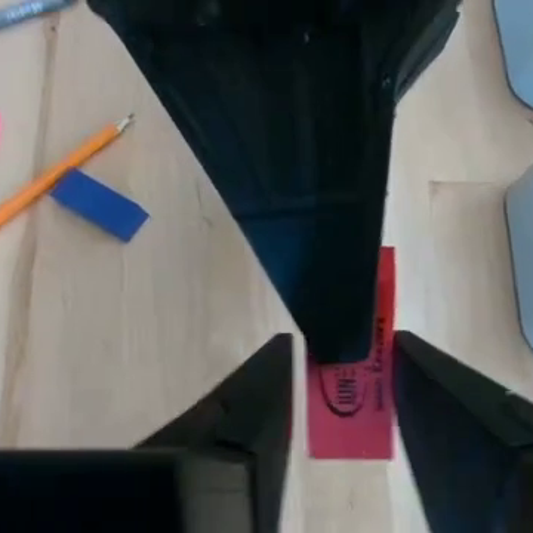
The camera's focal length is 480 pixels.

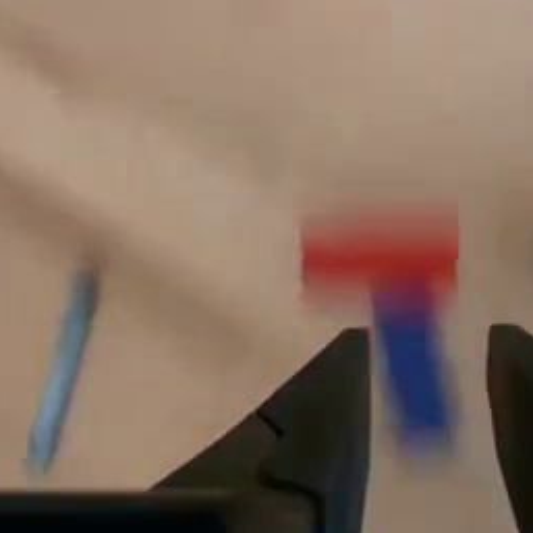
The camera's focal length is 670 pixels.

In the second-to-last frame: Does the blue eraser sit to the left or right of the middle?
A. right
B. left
B.
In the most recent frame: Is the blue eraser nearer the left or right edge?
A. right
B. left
A.
